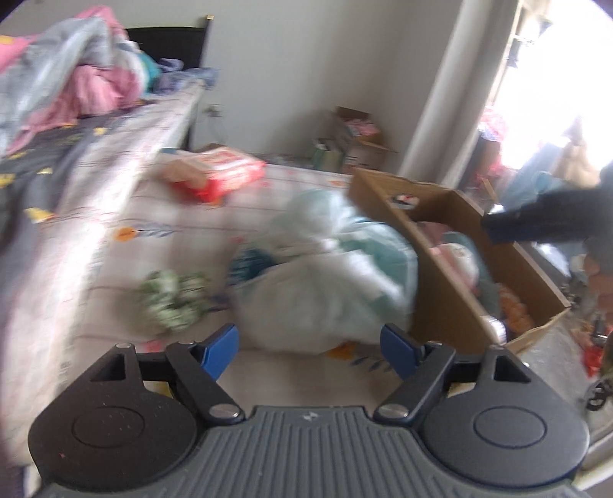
Which one is closer to the lens, pixel [476, 472] or pixel [254, 299], in this image? Answer in a sentence.
Answer: Measured from the camera, the closer of pixel [476, 472] and pixel [254, 299] is pixel [476, 472].
Please estimate how far pixel [254, 299] lies from pixel [476, 472]. (in millimetres) Answer in a sentence.
Answer: The real-world distance between pixel [254, 299] and pixel [476, 472] is approximately 280 mm.
Estimate depth: pixel [336, 282]. (in millimetres) Answer in a sentence.
Answer: From the viewpoint of this photo, pixel [336, 282] is 288 mm away.
Which is the far one, pixel [404, 185] or pixel [136, 285]? Answer in a sentence.
Answer: From the camera's viewpoint, the farther of pixel [404, 185] and pixel [136, 285] is pixel [404, 185].
Judging by depth only, is pixel [181, 249] nearer to the viewer than pixel [261, 305]?
Answer: no
